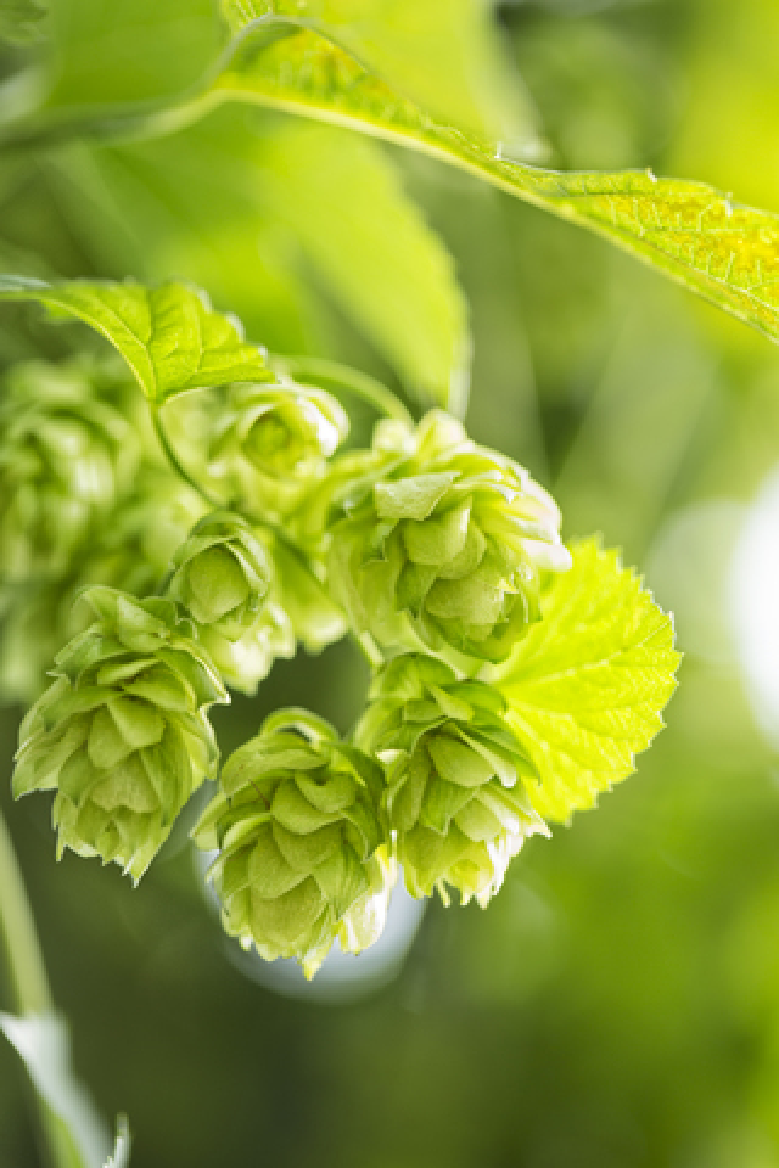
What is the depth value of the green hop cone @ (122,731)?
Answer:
7.7 inches
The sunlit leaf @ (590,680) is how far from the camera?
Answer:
8.5 inches
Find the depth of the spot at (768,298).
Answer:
7.8 inches
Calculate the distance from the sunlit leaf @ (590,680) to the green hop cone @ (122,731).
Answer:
2.5 inches
